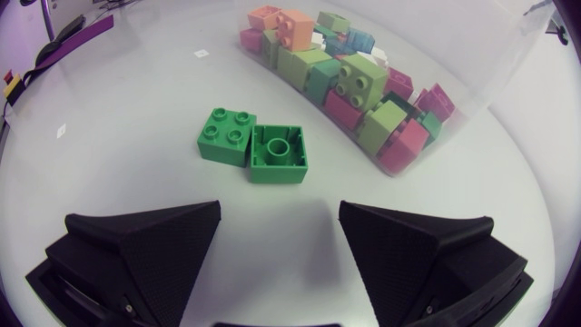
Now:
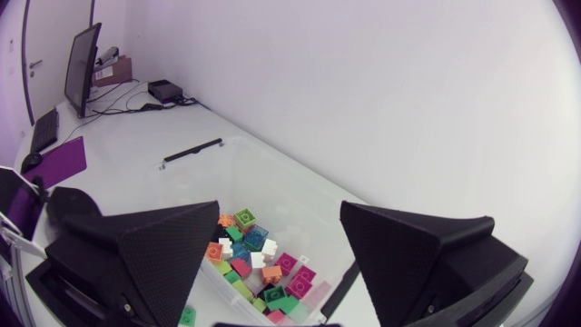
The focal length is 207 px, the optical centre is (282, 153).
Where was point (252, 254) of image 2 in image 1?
[361, 53]
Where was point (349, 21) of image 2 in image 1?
out of view
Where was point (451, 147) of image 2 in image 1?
out of view
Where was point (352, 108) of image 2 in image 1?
out of view
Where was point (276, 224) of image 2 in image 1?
[388, 23]
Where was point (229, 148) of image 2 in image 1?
out of view
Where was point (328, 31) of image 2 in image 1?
out of view
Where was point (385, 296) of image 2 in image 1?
on the gripper
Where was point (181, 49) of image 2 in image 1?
out of view
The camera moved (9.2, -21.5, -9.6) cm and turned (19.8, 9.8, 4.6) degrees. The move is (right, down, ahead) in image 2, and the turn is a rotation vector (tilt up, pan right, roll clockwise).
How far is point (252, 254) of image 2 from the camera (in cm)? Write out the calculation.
Match in image 1: (361, 53)
Lens distortion: too large to triangulate
Depth by eye ≈ 32.3 cm
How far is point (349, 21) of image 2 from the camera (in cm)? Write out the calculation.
Match in image 1: out of view, so can't triangulate
Depth by eye ≈ 40.8 cm
